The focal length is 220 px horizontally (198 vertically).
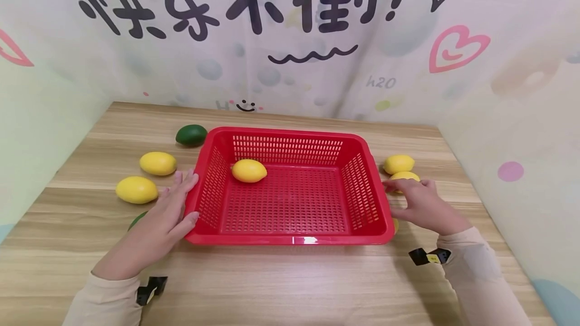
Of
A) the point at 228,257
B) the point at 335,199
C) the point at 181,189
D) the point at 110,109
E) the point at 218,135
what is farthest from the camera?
the point at 110,109

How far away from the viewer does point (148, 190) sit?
42.5cm

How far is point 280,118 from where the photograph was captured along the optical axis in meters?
0.67

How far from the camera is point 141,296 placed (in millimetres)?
299

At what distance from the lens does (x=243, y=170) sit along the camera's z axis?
0.47 metres

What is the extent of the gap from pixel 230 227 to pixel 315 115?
0.43m

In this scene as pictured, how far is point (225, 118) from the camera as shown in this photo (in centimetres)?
62.8

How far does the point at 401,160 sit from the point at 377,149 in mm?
84

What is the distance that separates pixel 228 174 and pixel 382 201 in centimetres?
33.2

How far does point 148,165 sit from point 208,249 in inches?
9.23

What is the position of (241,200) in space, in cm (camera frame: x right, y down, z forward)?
(-10.7, 9.1, 47.2)

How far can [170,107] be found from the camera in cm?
63.1

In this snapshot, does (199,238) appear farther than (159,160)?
No

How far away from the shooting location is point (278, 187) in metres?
0.50

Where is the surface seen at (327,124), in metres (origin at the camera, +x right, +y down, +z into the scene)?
(0.113, -0.131, 0.673)

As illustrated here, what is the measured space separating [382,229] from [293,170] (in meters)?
0.25

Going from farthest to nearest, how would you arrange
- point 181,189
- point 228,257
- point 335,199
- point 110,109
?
point 110,109, point 335,199, point 228,257, point 181,189

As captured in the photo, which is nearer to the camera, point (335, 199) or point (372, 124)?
point (335, 199)

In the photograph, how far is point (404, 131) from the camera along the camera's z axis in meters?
0.68

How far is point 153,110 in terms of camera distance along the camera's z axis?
0.61 meters

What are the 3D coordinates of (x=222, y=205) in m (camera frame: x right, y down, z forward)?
(-0.145, 0.098, 0.455)

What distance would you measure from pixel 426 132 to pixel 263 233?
0.61 metres

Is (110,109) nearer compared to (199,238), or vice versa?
(199,238)
